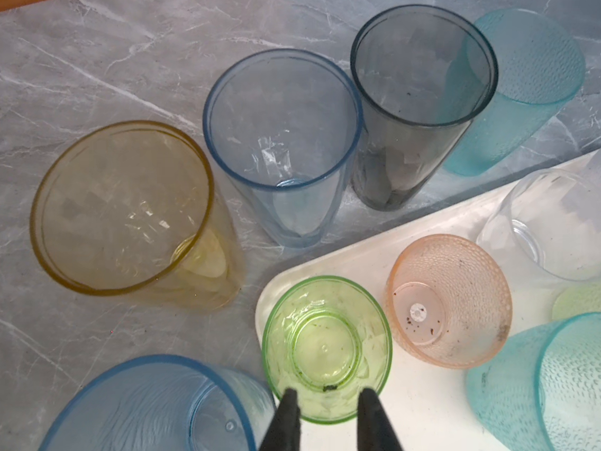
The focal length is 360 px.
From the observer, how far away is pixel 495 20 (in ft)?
0.77

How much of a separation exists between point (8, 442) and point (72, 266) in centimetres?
18.7

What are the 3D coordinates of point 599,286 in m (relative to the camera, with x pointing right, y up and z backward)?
(0.190, -0.036, -0.212)

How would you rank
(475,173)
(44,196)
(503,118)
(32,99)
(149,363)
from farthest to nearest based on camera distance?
(32,99), (475,173), (503,118), (44,196), (149,363)

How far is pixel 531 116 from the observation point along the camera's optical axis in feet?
0.71

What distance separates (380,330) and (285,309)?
0.06 m

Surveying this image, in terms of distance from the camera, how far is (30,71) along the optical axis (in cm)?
38.5

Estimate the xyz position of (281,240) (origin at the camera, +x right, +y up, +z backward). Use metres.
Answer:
(-0.013, -0.010, -0.282)

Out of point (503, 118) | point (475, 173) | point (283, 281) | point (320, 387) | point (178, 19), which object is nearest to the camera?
point (503, 118)

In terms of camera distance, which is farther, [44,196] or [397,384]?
[397,384]

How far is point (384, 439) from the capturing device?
2.95 inches

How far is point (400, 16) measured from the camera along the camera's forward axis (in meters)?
0.20

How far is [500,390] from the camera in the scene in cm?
19.1

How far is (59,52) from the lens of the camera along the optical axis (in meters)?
0.39

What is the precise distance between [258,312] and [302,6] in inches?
12.60

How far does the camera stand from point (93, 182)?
0.646 feet

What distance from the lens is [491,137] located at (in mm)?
250

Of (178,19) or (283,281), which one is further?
(178,19)

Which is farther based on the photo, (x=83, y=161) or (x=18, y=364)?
(x=18, y=364)

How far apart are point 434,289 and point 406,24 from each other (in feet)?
0.60

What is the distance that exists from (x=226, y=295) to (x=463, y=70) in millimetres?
216

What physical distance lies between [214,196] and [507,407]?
0.593 feet

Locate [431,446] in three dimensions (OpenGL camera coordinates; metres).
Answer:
(0.094, -0.146, -0.253)
